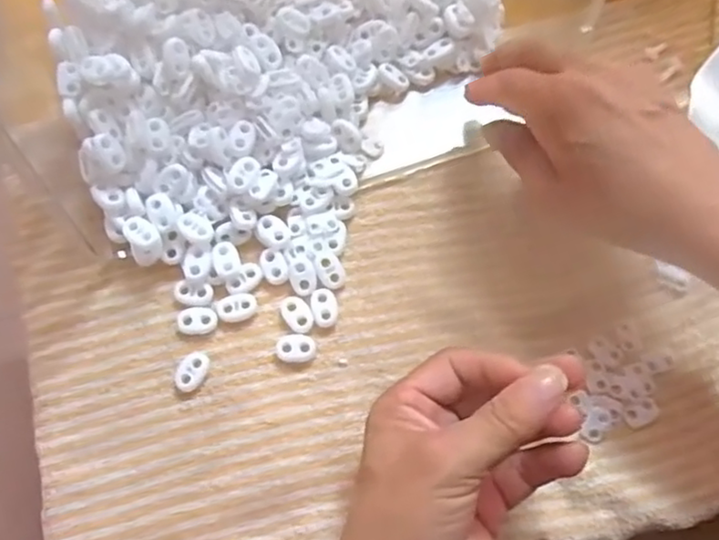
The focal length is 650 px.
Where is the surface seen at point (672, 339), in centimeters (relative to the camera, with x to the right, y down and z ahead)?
(17.6, 4.0, 37.3)

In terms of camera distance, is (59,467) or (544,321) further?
(544,321)

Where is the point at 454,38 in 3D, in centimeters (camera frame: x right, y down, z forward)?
(5.9, -14.6, 41.5)

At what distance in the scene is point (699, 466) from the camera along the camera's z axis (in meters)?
0.347

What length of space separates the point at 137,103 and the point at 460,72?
20.1cm

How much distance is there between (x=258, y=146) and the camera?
375 millimetres

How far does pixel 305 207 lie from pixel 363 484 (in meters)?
0.167

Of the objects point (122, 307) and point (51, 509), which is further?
point (122, 307)

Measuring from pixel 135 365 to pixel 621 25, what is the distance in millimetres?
369

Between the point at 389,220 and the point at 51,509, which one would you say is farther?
the point at 389,220

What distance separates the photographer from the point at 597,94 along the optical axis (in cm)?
30.0

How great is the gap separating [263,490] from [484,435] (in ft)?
0.447

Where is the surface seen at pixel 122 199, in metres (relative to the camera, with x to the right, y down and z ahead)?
(-0.134, -0.040, 0.360)

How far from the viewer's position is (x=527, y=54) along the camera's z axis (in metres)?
0.343

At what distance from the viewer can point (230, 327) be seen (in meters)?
0.368

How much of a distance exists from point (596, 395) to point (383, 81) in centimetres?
22.4

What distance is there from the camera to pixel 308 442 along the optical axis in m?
0.347

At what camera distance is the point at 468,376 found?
0.300 metres

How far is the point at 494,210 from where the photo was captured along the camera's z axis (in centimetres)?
39.3

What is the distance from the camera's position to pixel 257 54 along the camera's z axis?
0.382 meters

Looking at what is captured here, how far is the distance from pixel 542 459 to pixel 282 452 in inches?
5.29
